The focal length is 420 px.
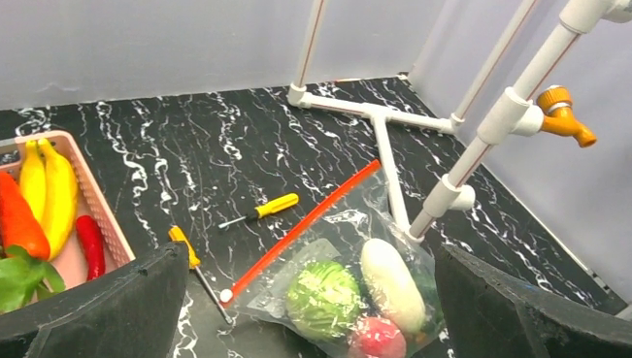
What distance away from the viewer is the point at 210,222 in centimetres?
64.6

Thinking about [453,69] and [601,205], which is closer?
[601,205]

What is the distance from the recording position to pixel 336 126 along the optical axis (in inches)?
35.63

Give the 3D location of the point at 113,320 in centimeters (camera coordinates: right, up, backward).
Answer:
(-4.7, -3.3, -9.4)

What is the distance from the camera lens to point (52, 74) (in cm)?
70.2

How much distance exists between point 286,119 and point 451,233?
1.306 ft

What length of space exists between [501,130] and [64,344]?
509 mm

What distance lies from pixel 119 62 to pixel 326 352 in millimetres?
601

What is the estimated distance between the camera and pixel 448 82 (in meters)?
1.073

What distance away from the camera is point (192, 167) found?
28.29 inches

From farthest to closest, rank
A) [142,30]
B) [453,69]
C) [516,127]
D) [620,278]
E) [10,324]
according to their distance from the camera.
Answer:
[453,69]
[620,278]
[142,30]
[516,127]
[10,324]

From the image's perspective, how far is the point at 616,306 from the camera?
75.2cm

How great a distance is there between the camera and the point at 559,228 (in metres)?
0.884

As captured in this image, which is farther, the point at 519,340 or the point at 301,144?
the point at 301,144

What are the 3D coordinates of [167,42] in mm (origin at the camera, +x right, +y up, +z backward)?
(-266, 245, -765)

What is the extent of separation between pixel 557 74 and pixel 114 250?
0.846m

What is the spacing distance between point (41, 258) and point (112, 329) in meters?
0.462

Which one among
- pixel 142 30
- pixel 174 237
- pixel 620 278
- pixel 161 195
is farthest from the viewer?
pixel 620 278

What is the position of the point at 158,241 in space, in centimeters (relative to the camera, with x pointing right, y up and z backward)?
(-22.7, -9.0, -60.0)

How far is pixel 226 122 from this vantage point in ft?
2.697

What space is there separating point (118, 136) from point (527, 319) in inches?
29.54

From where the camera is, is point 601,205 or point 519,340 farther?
point 601,205

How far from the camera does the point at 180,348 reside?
19.72 inches
